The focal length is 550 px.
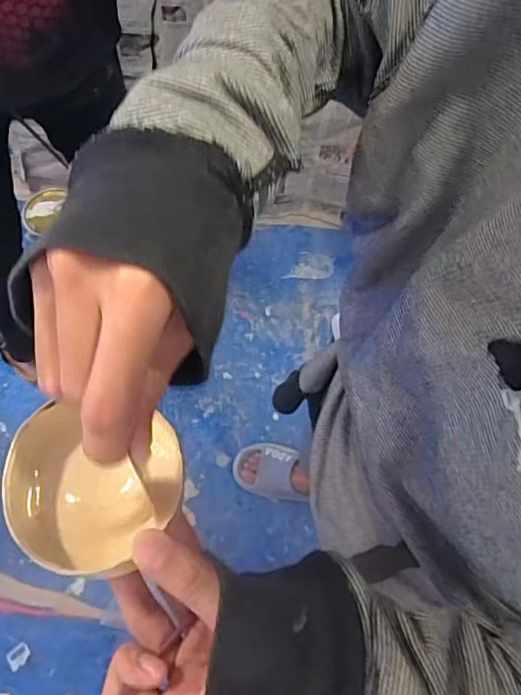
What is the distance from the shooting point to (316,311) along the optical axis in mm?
1643

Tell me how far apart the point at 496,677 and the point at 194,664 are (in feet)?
0.458

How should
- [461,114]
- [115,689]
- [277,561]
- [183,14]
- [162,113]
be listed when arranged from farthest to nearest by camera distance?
[277,561], [183,14], [461,114], [115,689], [162,113]

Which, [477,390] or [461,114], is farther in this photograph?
[477,390]

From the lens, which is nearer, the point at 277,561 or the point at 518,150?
the point at 518,150

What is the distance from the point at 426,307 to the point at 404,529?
152mm

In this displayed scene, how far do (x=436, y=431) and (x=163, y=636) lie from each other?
19.7cm

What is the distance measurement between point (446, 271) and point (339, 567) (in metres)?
0.165

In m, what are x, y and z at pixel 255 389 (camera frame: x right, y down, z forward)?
(-0.020, 0.101, 1.531)

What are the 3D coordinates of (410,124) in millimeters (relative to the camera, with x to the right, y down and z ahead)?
(85, -129, 313)

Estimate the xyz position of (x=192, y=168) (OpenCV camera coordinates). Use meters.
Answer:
(-0.026, -0.068, 0.199)

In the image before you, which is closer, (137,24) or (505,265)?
(505,265)

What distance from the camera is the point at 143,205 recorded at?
0.606 feet

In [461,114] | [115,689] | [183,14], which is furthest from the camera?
[183,14]

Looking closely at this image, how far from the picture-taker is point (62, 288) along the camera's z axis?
172 mm

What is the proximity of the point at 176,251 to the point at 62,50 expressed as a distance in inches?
26.18

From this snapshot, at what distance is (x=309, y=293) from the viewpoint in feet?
5.464

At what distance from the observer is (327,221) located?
1.709 meters

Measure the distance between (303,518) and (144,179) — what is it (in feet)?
4.382

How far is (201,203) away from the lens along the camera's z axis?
7.74 inches

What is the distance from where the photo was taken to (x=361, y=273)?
42.4cm

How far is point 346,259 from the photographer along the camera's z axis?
171.0 cm

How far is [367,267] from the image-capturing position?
1.340 ft
